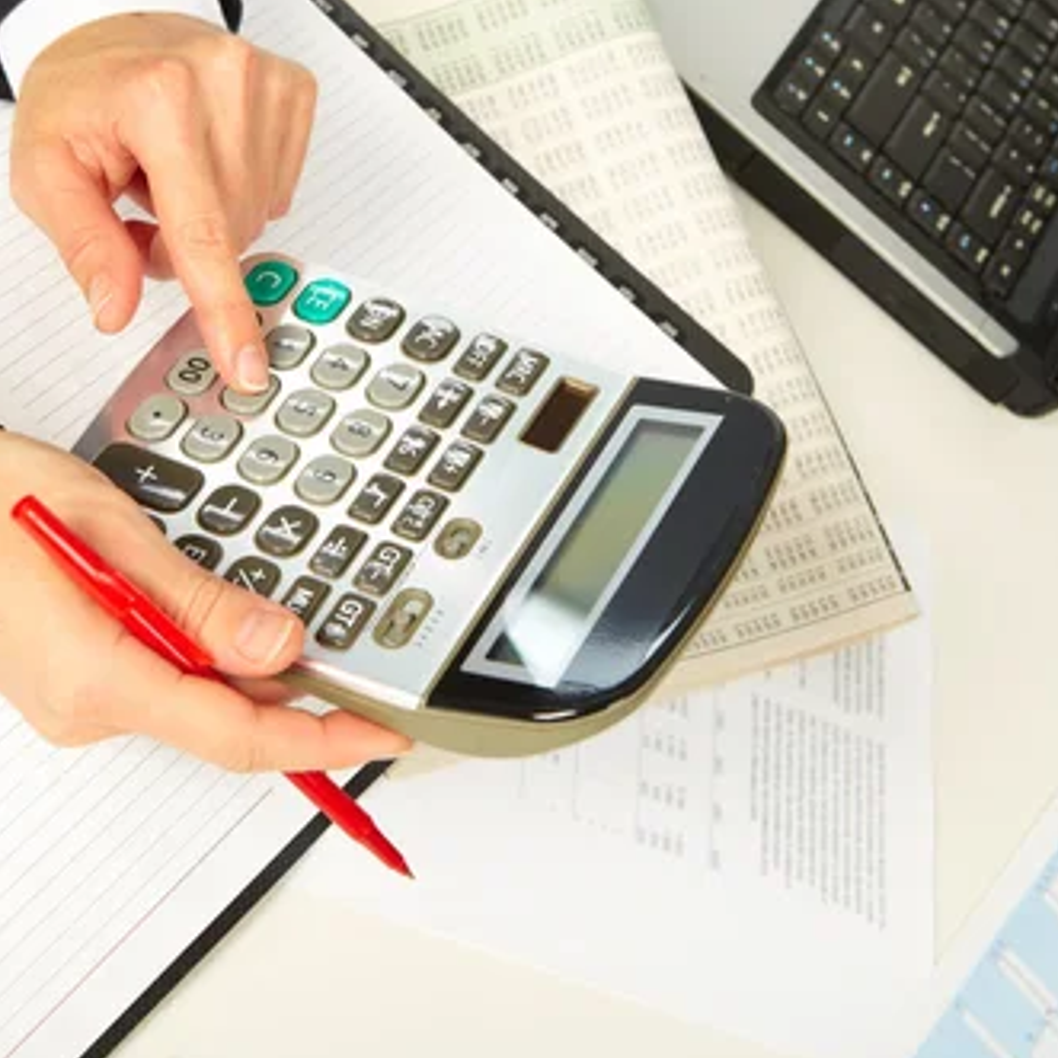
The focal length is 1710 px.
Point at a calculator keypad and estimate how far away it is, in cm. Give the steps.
Position in the image: (346, 465)
Edge pixels: (103, 413), (544, 503)
Size in pixels = √((544 − 103)² + (503 − 413)²) = 450 px
Real size ≈ 12.9 cm
Depth = focal length × real size / size in pixels = 1710 × 12.9 / 450 = 49.0 cm
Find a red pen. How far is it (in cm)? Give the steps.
Position in the image: (183, 660)
Edge pixels: (20, 500), (410, 874)
Size in pixels = √((410 − 20)² + (874 − 500)²) = 540 px
Real size ≈ 14.0 cm
Depth = focal length × real size / size in pixels = 1710 × 14.0 / 540 = 44.3 cm
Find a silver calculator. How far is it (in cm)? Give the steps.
Position in the image: (445, 503)
Edge pixels: (107, 407), (720, 586)
Size in pixels = √((720 − 107)² + (586 − 407)²) = 639 px
Real size ≈ 18.0 cm
Depth = focal length × real size / size in pixels = 1710 × 18.0 / 639 = 48.2 cm
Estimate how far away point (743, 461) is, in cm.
47.5
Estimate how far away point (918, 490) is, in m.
0.68
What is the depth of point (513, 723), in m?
0.45
